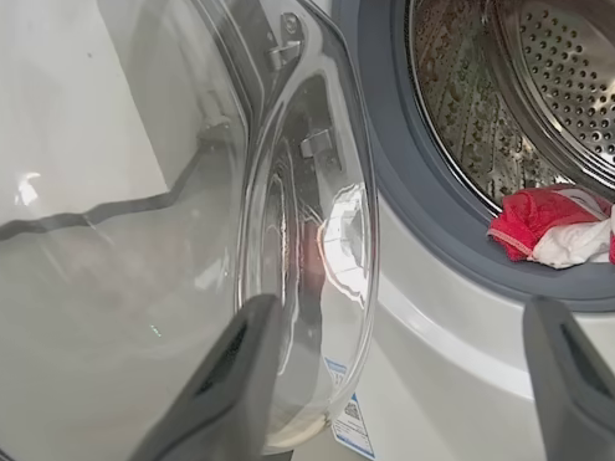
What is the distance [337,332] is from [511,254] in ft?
0.674

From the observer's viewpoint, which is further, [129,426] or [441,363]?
[441,363]

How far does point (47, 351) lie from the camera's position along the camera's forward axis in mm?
232

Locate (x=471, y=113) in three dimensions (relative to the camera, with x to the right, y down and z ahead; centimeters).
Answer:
(18.8, -13.4, 67.6)

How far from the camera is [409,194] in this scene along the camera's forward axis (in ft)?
1.622

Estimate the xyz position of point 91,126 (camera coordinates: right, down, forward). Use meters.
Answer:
(-0.083, -0.040, 0.243)

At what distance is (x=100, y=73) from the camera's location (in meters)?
0.249

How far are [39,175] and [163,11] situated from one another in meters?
0.095

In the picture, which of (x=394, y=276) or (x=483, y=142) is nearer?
(x=394, y=276)

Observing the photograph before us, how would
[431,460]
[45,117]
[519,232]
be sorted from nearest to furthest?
[45,117], [519,232], [431,460]

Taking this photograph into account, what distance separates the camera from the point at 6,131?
0.220 m

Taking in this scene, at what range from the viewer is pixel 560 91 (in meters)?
0.699

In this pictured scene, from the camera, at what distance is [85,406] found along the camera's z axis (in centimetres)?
24.4

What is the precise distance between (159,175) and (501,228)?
30.3cm

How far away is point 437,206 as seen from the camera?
1.633 feet

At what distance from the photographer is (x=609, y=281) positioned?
15.12 inches

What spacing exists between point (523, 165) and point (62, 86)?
57.9 centimetres

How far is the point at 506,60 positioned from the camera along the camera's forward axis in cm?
71.6

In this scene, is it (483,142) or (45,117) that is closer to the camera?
(45,117)

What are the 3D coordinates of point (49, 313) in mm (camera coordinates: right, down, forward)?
(-92, 30, 231)

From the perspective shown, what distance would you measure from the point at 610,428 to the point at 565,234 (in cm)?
42.6

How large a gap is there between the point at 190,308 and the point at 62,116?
0.094m

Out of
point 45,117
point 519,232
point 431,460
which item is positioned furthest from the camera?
point 431,460
